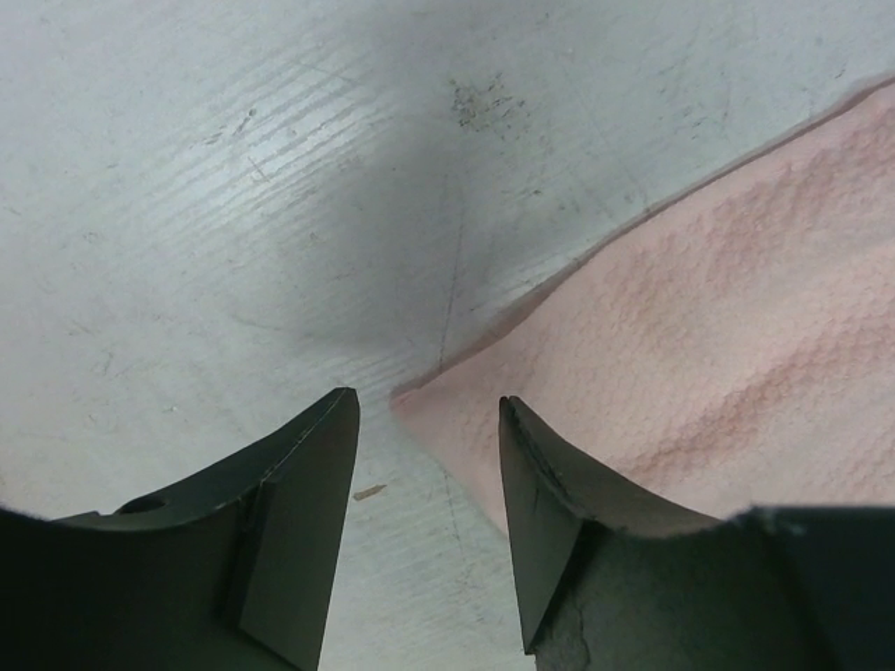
- Forward gap along the gripper's axis between gripper tips and the pink towel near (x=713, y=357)?
- Around 2.9 cm
- What is the lateral distance, with direction, from the gripper tips to the pink towel?
- Right 9.2 cm
